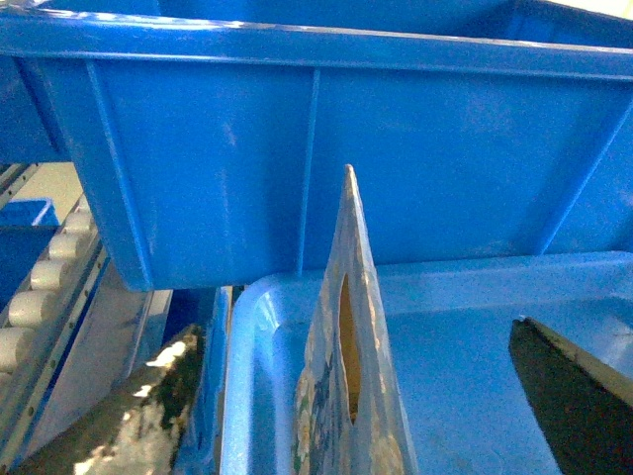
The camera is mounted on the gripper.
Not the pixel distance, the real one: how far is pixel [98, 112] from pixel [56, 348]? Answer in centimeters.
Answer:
21.1 centimeters
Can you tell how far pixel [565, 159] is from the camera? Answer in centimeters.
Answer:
26.0 centimeters
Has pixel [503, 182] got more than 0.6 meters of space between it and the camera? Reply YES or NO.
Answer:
NO
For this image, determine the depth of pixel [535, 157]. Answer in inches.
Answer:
9.9 inches
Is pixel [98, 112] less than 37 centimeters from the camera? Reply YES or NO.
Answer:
YES
